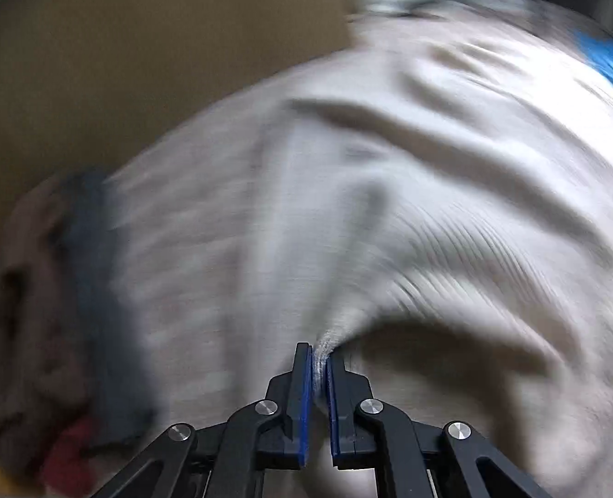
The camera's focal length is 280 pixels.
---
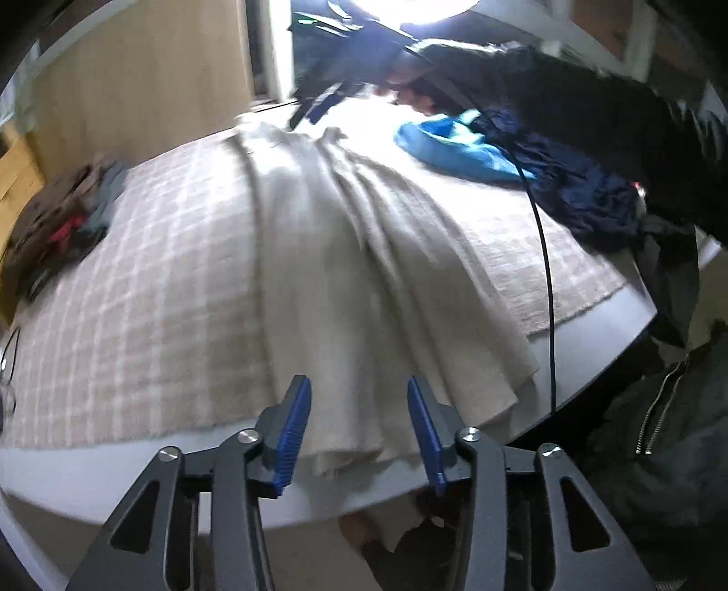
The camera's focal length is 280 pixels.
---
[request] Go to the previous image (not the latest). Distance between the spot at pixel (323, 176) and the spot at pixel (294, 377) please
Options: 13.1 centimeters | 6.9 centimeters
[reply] 13.1 centimeters
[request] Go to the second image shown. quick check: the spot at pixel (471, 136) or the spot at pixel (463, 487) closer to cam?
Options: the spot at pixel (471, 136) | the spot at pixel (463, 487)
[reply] the spot at pixel (463, 487)
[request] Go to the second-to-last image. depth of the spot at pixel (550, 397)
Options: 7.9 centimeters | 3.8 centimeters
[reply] 7.9 centimeters
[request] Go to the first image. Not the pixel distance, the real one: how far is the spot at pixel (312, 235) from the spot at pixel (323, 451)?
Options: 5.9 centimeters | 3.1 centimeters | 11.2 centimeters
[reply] 11.2 centimeters
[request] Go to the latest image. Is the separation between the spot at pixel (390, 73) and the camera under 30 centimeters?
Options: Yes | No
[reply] Yes
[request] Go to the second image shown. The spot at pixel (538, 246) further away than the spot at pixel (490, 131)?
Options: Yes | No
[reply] No
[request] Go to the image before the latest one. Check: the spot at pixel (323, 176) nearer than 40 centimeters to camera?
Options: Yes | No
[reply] Yes
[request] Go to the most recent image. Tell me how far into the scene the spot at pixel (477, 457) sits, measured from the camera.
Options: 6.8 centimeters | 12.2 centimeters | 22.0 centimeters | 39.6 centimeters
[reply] 6.8 centimeters
